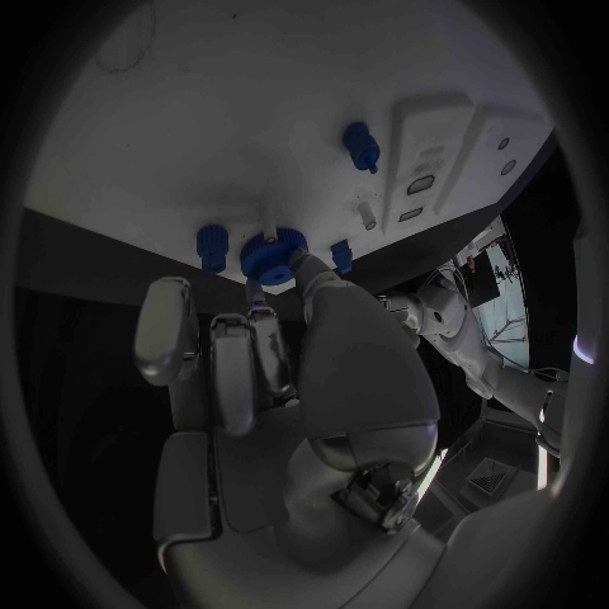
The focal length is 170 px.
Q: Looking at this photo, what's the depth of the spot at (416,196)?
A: 4.4 inches
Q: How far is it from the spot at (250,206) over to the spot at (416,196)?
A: 5.2 inches
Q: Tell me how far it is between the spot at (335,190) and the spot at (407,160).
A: 2.0 inches
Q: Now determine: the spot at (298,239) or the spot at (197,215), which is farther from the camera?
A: the spot at (298,239)
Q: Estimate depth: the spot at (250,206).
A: 3.9 inches
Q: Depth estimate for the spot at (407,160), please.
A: 3.1 inches
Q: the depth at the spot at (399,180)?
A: 3.7 inches
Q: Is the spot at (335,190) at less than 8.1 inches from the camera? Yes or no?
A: yes
